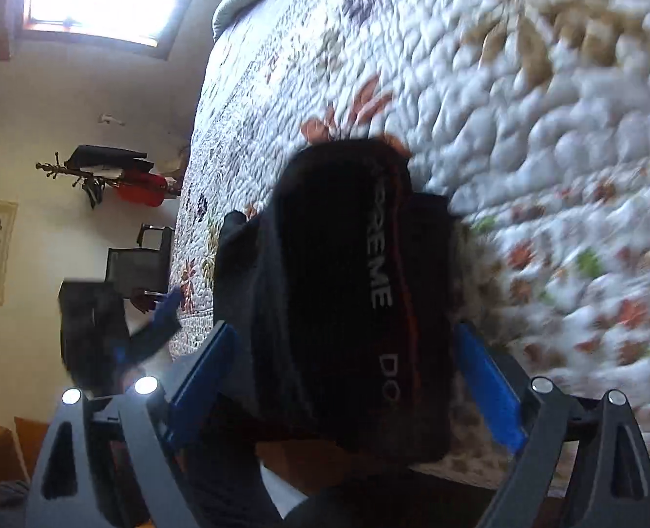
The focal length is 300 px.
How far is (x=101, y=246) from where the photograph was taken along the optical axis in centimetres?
210.2

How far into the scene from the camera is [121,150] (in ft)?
6.07

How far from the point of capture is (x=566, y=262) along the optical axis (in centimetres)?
9.9

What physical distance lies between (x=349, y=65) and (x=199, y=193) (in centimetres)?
66.4

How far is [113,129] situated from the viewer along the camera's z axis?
219.0 cm

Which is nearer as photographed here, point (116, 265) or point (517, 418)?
point (517, 418)

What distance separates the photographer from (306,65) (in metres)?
0.31

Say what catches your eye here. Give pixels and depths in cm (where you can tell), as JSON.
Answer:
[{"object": "pants", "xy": [344, 297]}, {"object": "dark chair", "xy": [139, 263], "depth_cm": 225.9}]

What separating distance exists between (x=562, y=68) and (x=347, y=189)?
13.1 cm

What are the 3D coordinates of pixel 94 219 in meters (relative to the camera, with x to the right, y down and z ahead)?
(-2.076, -0.353, 2.062)

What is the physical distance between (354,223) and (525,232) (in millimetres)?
86

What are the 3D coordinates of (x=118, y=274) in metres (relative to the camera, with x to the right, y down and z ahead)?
(-1.781, 0.122, 2.128)

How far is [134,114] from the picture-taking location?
2.25 metres

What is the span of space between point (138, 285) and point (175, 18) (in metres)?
2.18

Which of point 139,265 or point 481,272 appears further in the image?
point 139,265

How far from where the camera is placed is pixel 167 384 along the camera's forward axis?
7.9cm

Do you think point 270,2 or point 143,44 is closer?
point 270,2

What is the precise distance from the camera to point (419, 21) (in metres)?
0.16
